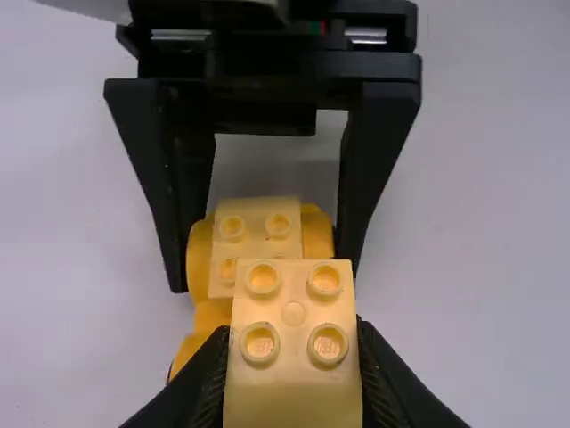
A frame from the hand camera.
Operator: What is the distance between the pale yellow four-stud block at (295, 374) and the point at (256, 194), measured point to point? Reply in plain English.
Robot: The Euclidean distance from the pale yellow four-stud block at (295, 374) to the point at (256, 194) measures 11.2 cm.
Operator: How far away from the viewer does the pale yellow four-stud block at (295, 374) sit? Reply in plain English.
Robot: The pale yellow four-stud block at (295, 374) has a depth from the camera of 8.1 cm.
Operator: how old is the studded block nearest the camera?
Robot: Can't tell from a photo.
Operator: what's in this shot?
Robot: A black two-fingered gripper and yellow studded toy blocks, one close to the camera, over a plain light grey surface.
Operator: What's the depth to the point at (2, 224)? Reply in plain English.
Robot: The camera's distance to the point at (2, 224) comes out to 17.8 cm.
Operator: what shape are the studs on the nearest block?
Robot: They're round.
